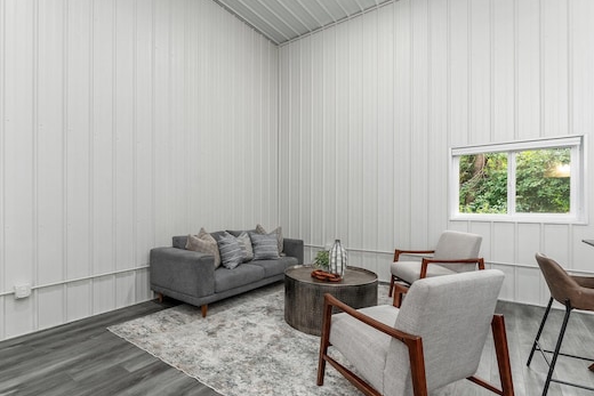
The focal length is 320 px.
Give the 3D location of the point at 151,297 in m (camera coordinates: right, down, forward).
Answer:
(-1.77, 1.20, 3.71)

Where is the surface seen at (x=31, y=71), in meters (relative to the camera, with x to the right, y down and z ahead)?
(-2.41, -1.15, 2.73)

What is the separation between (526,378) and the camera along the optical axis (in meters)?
2.29

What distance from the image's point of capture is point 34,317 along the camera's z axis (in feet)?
8.95

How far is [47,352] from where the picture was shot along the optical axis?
2374mm

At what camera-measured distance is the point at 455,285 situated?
1.47 m

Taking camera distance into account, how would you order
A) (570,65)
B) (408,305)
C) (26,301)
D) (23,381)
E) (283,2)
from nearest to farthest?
(408,305)
(23,381)
(26,301)
(570,65)
(283,2)

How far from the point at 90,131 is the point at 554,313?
530cm

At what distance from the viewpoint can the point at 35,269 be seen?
274 cm

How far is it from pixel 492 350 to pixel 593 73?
3.11m

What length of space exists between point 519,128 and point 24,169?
17.1 ft

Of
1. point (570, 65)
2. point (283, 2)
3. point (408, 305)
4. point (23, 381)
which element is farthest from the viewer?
point (283, 2)

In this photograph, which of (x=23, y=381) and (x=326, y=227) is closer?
(x=23, y=381)

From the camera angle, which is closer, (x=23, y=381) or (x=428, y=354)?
(x=428, y=354)

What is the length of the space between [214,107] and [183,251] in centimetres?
225

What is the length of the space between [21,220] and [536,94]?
5.48 meters

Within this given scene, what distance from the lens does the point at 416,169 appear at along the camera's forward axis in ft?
14.9

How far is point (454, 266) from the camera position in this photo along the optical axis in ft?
12.1

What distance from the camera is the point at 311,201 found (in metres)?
5.52

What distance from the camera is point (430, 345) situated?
150 cm

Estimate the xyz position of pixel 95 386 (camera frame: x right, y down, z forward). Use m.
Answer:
(-1.32, 1.23, 1.97)

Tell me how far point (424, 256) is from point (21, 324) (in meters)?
4.52

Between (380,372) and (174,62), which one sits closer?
(380,372)
